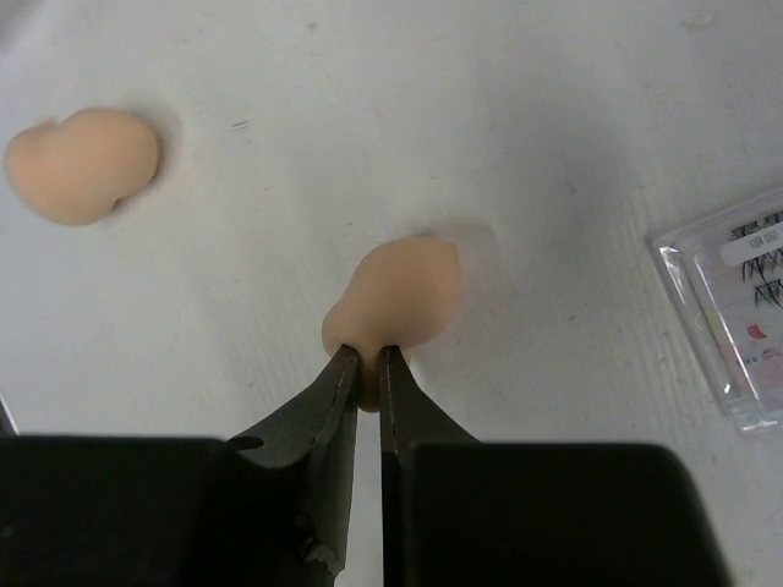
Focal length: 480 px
- Can you estimate how long the tan egg-shaped sponge at (71, 168) is, in centimetres?
- approximately 5.6 centimeters
- Say the depth of the tan egg-shaped sponge at (71, 168). Report lengths in centimetres.
- approximately 17.7 centimeters
